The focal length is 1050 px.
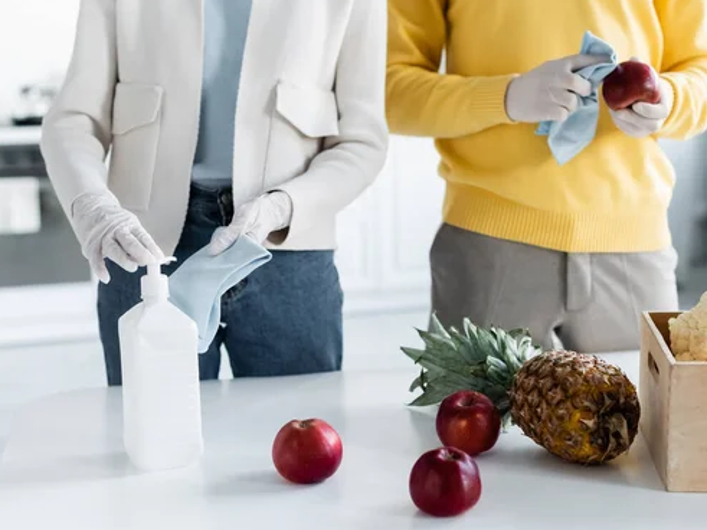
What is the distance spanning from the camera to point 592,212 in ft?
5.26

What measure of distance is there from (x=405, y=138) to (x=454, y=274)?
7.73 feet

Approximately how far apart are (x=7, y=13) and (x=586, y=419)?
3473 millimetres

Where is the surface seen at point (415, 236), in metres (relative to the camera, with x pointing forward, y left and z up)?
(4.11, -0.24, 0.11)

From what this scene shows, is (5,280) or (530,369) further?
(5,280)

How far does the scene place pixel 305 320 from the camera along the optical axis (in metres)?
1.54

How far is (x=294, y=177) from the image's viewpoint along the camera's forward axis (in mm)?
1487

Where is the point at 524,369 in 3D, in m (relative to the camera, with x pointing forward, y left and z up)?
(1.12, -0.18, -0.11)

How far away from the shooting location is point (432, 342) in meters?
1.25

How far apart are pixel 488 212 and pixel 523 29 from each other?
0.29 metres

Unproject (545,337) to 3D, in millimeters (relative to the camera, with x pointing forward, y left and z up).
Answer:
(1657, -305, -116)

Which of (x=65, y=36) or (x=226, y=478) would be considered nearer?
(x=226, y=478)

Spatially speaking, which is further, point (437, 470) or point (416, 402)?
point (416, 402)

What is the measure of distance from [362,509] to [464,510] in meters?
0.10

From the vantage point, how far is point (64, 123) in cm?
144

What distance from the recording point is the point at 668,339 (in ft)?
3.81

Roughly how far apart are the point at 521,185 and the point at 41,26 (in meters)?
2.90

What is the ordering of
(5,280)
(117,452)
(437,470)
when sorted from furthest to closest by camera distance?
(5,280) > (117,452) > (437,470)

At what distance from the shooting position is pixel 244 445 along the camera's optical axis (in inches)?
46.2

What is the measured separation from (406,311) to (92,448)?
3.03 metres

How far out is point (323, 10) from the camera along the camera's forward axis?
1464 millimetres

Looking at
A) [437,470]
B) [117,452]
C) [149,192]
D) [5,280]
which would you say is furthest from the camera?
[5,280]

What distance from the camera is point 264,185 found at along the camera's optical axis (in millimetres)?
1471
